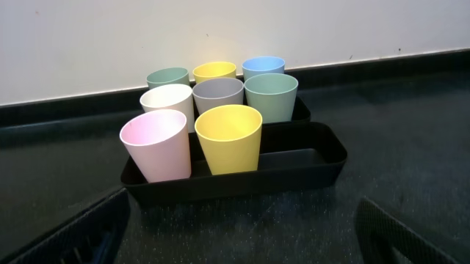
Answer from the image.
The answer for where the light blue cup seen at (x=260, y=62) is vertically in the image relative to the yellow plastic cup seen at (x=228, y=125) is up.
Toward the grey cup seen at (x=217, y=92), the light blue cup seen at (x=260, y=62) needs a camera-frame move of 7.4 cm to the left, 6.1 cm down and 4.6 cm back.
